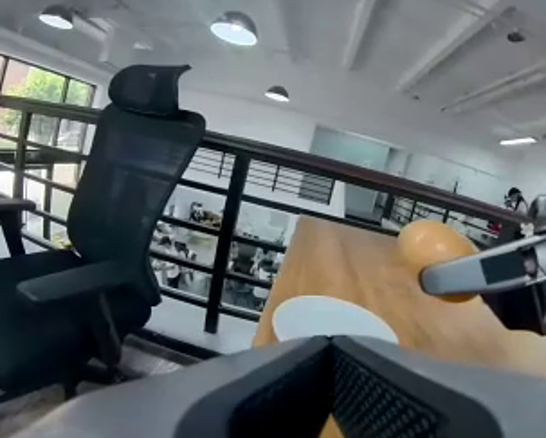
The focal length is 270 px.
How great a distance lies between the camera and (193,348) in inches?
45.63

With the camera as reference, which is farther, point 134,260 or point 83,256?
point 83,256

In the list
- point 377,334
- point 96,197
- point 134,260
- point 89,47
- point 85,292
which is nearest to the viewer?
point 377,334

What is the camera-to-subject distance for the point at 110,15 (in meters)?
3.815

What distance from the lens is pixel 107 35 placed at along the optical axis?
373.1 cm

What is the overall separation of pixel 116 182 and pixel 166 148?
0.710 ft

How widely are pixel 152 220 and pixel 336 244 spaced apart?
50.1 cm

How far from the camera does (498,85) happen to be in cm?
327.8

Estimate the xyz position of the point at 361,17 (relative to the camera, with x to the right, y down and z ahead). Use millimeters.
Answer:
(1214, -2971, 3231)

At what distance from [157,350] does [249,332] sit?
43.2cm

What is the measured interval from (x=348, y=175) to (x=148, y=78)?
0.774 meters

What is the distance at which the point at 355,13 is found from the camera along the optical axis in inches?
128.65

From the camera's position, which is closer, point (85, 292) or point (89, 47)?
point (85, 292)

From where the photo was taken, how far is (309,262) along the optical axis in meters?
0.536

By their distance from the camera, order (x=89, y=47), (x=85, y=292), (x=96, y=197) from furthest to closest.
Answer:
(x=89, y=47) → (x=96, y=197) → (x=85, y=292)

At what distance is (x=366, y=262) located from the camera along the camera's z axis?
1.998 ft

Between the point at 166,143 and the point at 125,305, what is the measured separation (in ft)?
1.524

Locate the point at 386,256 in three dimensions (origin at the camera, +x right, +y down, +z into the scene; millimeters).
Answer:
(297, 104, 678)

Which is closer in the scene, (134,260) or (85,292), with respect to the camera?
(85,292)

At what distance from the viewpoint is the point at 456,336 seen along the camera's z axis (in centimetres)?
33.7

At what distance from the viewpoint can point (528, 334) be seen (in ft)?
1.136

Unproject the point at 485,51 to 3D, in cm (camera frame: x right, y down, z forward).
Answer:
(301.8, -242.9, 277.3)

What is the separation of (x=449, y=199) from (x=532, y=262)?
38.74 inches
